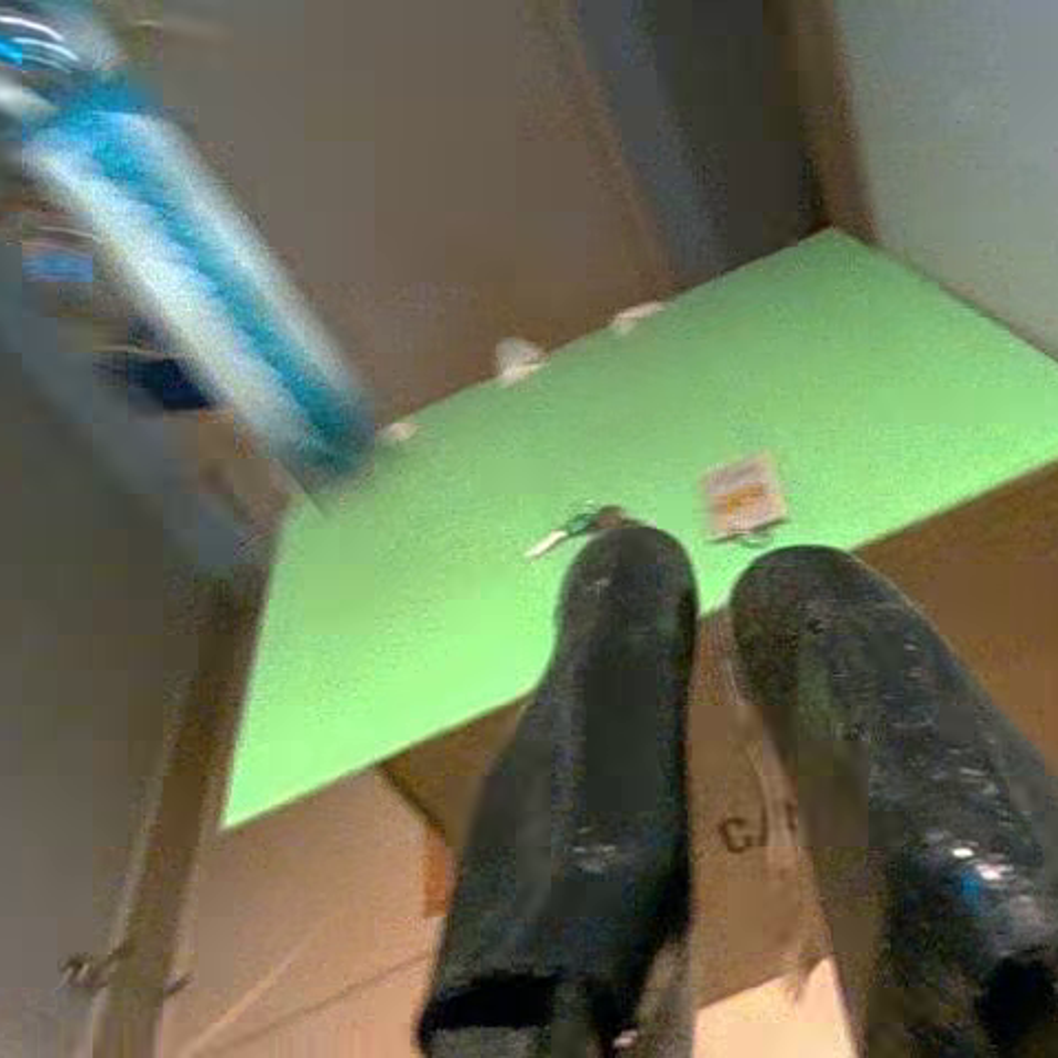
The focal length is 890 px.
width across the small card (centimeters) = 5.0
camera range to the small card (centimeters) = 59.8
